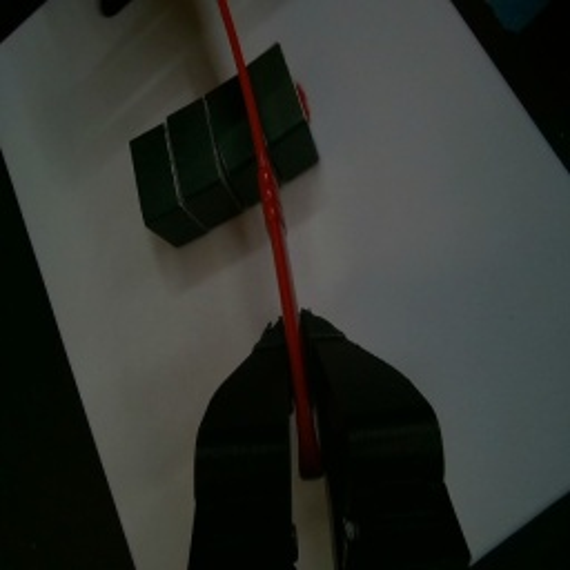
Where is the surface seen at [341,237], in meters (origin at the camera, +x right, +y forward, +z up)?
(0.031, 0.189, 0.020)

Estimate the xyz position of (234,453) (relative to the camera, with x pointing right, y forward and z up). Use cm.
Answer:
(-1.0, 7.1, -2.6)

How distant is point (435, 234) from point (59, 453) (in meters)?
0.230

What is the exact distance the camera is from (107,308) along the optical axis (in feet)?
0.682

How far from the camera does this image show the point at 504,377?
0.165 m

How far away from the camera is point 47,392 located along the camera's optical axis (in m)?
0.210

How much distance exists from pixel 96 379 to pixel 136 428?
0.111ft

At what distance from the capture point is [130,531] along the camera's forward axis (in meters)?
0.186

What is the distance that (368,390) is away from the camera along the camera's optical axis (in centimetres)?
8.2

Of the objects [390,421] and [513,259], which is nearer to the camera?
[390,421]

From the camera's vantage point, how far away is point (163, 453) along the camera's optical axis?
19.0 centimetres

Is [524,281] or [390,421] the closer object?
[390,421]

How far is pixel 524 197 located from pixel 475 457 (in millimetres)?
100

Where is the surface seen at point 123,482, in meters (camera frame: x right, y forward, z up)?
(-0.088, 0.191, -0.081)

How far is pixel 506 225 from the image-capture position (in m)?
0.175

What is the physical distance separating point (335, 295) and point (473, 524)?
0.102m

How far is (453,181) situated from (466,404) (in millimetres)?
85

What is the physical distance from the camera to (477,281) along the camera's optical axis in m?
0.173

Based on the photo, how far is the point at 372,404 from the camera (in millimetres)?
78

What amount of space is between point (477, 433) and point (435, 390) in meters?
0.023

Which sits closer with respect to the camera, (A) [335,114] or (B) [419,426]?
(B) [419,426]
